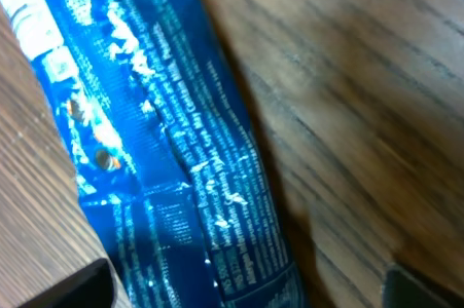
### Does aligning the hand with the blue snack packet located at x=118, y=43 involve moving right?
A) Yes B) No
B

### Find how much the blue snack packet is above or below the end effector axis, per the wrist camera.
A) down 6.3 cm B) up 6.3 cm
B

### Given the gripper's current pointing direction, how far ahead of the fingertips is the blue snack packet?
1.1 cm

